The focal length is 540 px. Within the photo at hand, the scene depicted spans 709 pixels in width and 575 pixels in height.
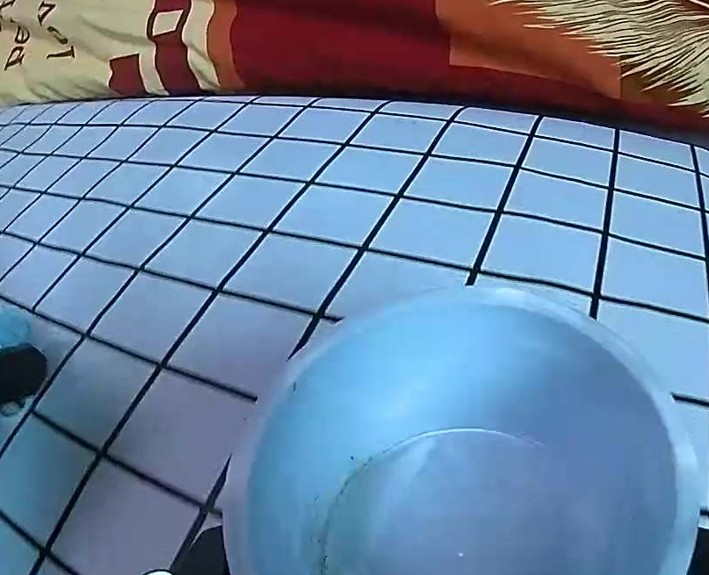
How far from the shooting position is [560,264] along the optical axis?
0.193 meters

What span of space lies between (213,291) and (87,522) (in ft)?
0.325

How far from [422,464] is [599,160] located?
0.198 metres

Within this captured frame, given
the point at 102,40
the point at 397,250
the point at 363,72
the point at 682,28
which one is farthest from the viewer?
the point at 102,40

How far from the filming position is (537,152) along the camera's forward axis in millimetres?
255

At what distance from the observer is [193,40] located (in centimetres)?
36.9

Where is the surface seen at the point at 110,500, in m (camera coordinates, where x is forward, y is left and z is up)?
(0.145, 0.078, -0.062)

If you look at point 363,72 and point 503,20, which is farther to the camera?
point 363,72

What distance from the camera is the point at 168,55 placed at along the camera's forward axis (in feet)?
1.257

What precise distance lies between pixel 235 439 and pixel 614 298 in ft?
0.449

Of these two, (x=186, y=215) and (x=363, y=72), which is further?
(x=363, y=72)

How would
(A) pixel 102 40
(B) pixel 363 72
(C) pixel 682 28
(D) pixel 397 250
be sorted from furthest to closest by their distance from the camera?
(A) pixel 102 40
(B) pixel 363 72
(C) pixel 682 28
(D) pixel 397 250

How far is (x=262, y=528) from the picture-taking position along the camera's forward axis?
90 millimetres

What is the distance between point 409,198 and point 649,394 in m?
0.163

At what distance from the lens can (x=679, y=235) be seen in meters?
0.199

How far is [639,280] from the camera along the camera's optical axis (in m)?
0.181

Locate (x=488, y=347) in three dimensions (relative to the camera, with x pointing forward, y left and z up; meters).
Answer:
(0.112, -0.028, -0.013)

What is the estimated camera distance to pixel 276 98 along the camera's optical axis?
33.7cm

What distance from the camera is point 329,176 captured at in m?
0.256

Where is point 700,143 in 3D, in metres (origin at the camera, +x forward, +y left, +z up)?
(0.264, -0.199, 0.091)

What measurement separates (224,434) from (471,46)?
0.254m

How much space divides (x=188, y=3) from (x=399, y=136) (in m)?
0.227

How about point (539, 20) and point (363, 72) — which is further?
point (363, 72)
